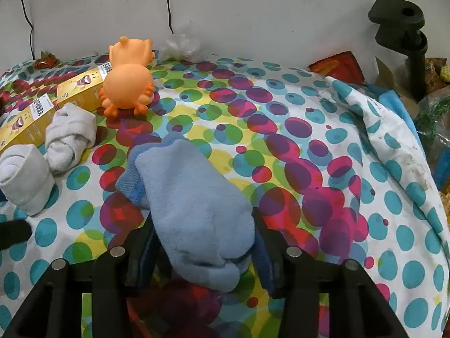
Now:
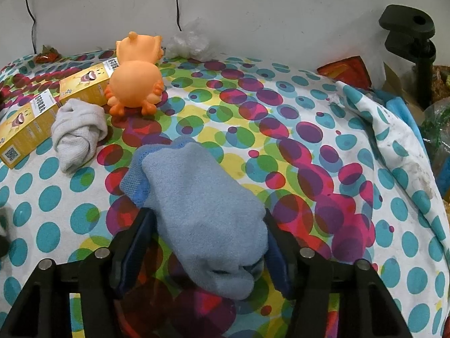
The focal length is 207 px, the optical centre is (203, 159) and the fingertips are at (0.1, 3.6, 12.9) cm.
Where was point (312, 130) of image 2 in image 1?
[301, 125]
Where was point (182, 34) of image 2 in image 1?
[174, 37]
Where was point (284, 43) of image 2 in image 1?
[274, 42]
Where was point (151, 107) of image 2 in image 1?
[142, 108]
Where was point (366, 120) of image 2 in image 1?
[357, 113]
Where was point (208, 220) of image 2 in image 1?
[188, 214]
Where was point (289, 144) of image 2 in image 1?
[277, 139]
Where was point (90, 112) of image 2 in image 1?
[78, 121]
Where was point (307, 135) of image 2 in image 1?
[296, 131]
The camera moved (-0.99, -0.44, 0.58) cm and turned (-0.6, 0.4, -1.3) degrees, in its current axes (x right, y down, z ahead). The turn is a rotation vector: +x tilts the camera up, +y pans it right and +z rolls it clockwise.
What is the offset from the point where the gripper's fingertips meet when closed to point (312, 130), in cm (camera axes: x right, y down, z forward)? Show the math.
Match in image 1: (301, 125)
Lens distortion: too large to triangulate
Depth ≈ 17.6 cm
Right of the camera ≈ 10.3 cm
Down from the camera ≈ -2.8 cm
From the fingertips = (right, down, depth) - fingertips = (10.3, -2.8, 17.6) - (0.1, 3.6, 12.9) = (10.2, -6.4, 4.7) cm
If I closed now, would that point be between the fingertips? no
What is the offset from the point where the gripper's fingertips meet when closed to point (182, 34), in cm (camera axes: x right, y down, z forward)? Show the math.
Match in image 1: (174, 37)
Lens distortion: too large to triangulate
Depth ≈ 24.5 cm
Right of the camera ≈ -3.0 cm
Down from the camera ≈ -17.2 cm
From the fingertips = (right, down, depth) - fingertips = (-3.0, -17.2, 24.5) - (0.1, 3.6, 12.9) = (-3.1, -20.8, 11.6) cm
If I closed now, would that point be between the fingertips? no
